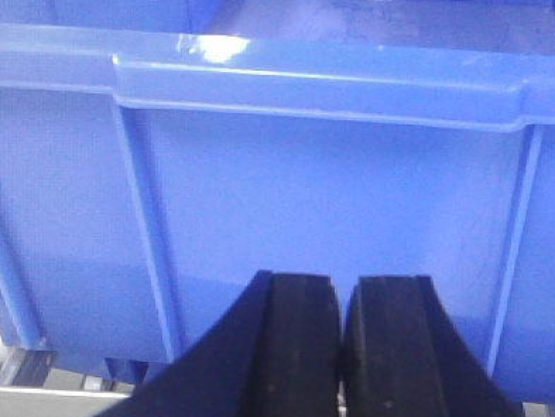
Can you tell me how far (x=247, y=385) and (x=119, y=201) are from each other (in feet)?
0.632

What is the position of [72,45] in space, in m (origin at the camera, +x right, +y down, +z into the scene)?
(-0.063, -0.050, 0.216)

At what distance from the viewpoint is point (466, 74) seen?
19.5 cm

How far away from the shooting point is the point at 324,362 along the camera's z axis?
0.309 ft

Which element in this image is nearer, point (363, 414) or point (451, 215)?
point (363, 414)

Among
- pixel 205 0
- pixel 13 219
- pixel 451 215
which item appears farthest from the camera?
pixel 205 0

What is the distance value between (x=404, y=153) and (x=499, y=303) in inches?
2.98

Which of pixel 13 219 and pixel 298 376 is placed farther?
pixel 13 219

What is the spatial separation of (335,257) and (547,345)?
94 millimetres

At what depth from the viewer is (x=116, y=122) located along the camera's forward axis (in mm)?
231

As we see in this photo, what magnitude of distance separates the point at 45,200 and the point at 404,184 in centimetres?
13.7

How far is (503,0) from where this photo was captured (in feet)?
2.051

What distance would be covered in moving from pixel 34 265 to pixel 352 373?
23.9 centimetres

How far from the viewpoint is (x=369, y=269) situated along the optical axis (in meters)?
0.267

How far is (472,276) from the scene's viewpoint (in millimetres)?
259

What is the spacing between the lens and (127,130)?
0.764 ft

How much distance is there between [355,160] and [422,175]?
0.077ft

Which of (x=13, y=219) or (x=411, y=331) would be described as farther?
(x=13, y=219)

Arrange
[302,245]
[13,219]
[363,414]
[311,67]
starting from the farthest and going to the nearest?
[13,219] → [302,245] → [311,67] → [363,414]

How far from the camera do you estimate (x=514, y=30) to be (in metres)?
0.589

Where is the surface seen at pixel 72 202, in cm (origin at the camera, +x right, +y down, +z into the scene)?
(-7.8, -0.3, 27.3)

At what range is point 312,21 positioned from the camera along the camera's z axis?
2.009 feet

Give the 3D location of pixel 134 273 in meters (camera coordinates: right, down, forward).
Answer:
(-0.058, 0.026, 0.294)
